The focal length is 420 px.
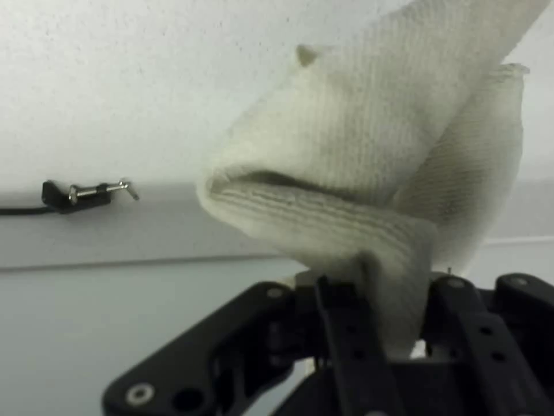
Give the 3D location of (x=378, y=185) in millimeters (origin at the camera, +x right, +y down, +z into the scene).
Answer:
(31, -7, 129)

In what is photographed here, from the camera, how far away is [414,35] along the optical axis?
0.123 m

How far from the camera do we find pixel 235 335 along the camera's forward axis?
0.102 metres

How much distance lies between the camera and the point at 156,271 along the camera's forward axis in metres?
0.618

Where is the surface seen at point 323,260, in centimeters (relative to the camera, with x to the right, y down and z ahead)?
(1.4, 1.6, 13.1)

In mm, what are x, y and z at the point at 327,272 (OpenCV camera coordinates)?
(16, 21, 137)

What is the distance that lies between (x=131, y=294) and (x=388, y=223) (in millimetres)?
549

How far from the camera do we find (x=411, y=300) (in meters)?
0.122

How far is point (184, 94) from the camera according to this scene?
48.7 cm

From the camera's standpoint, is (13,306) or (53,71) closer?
(53,71)

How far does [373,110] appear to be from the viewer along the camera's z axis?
12.2 cm

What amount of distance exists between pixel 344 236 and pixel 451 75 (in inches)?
2.21

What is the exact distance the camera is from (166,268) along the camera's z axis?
620 millimetres

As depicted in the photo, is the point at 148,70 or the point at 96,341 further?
the point at 96,341

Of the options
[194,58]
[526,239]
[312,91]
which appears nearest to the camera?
[312,91]

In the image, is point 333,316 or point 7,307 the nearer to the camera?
point 333,316

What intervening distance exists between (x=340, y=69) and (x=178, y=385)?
3.68 inches

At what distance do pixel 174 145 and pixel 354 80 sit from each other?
1.551 ft

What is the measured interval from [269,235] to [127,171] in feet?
1.719

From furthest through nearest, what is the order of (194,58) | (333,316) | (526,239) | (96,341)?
(526,239) > (96,341) > (194,58) > (333,316)

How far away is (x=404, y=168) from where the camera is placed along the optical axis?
0.424 feet

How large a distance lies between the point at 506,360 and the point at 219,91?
0.447 meters

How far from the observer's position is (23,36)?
0.406 meters
